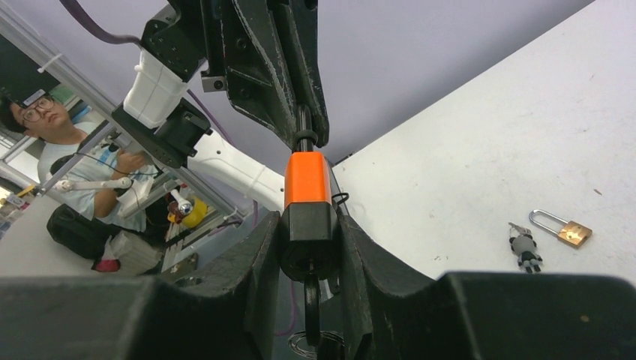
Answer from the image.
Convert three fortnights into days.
42 days
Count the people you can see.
One
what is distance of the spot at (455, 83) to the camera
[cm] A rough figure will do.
80
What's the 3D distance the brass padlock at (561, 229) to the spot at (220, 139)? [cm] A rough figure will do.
52
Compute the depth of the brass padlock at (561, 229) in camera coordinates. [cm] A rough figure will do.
44
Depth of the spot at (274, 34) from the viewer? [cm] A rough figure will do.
16
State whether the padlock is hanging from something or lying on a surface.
The padlock is lying on a white surface.
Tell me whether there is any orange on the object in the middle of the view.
Yes, there is.
